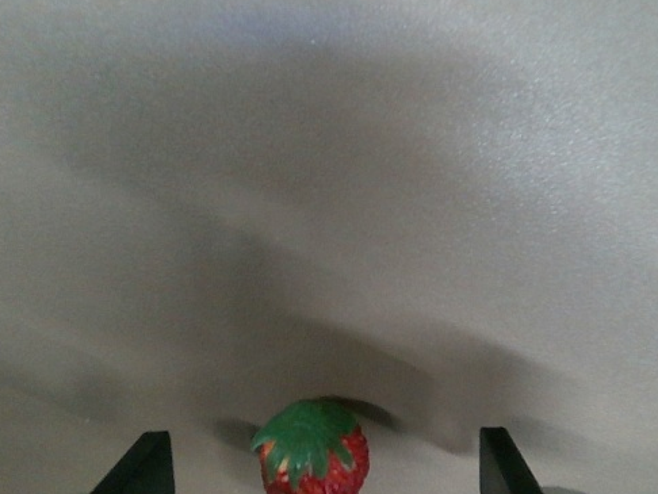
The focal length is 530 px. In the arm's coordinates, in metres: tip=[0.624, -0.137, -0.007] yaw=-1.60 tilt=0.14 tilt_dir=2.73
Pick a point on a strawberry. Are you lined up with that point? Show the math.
Strawberry: pixel (314, 463)
Going straight down, the gripper lands at: (327, 445)
Gap right in the image ≈ -0.001 m
Gap up in the image ≈ 0.008 m (measured in the arm's xy plane; from this camera angle, the point appears below the landing spot)
Image right, in the arm's axes = (cos(yaw), sin(yaw)) = (cos(-1.60), sin(-1.60)) = (-0.029, -1.000)
Image up, in the arm's axes = (-sin(yaw), cos(yaw)) = (1.000, -0.029)
Move = gap right * image right + gap up * image up = -0.001 * (-0.029, -1.000) + 0.008 * (1.000, -0.029) = (0.008, 0.001) m
Target = tip + move = (0.624, -0.137) + (0.008, 0.001) = (0.632, -0.136) m
Length of the move = sqrt(0.008^2 + 0.001^2) = 0.008 m
Lined up (within 0.02 m)? 0.008 < 0.02, so yes
